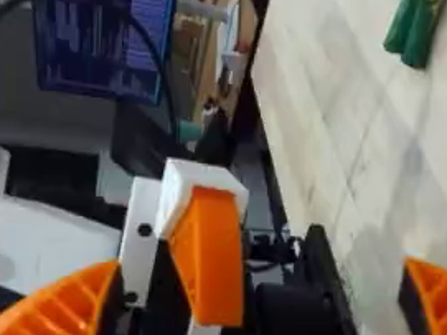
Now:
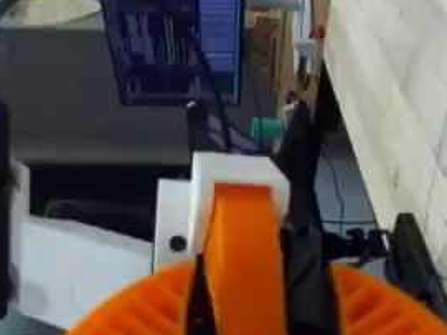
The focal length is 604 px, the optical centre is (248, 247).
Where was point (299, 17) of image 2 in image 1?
[226, 29]
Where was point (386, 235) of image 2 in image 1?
[298, 242]
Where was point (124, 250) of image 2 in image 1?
[91, 232]
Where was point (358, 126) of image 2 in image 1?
[279, 143]
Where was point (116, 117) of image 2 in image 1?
[25, 98]
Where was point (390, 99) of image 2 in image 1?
[311, 125]
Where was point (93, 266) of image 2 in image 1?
[63, 242]
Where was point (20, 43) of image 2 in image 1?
out of view
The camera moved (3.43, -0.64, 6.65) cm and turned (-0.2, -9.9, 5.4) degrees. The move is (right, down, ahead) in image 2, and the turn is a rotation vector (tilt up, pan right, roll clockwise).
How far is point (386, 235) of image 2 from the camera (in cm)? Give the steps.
Same point in image 1: (298, 242)
Lens distortion: small
Corrected for the turn = (298, 242) rotated by (0.2, 9.9, -5.4) degrees = (405, 230)
Disparity in x = 405 - 386 = 19 px
Pixels from centre = 405 - 248 = 157 px
Depth = (focal length · move right - pixels from centre · move ahead) / disparity = (604 · 3.43 - 157 · 6.65) / 19 = (2071.72 - 1044.05) / 19 = 1027.67 / 19 = 54.1 cm
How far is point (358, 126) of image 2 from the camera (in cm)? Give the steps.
Same point in image 1: (279, 143)
Lens distortion: small
Corrected for the turn = (279, 143) rotated by (0.2, 9.9, -5.4) degrees = (375, 131)
Disparity in x = 375 - 358 = 17 px
Pixels from centre = 375 - 248 = 127 px
Depth = (focal length · move right - pixels from centre · move ahead) / disparity = (604 · 3.43 - 127 · 6.65) / 17 = (2071.72 - 844.55) / 17 = 1227.17 / 17 = 72.2 cm
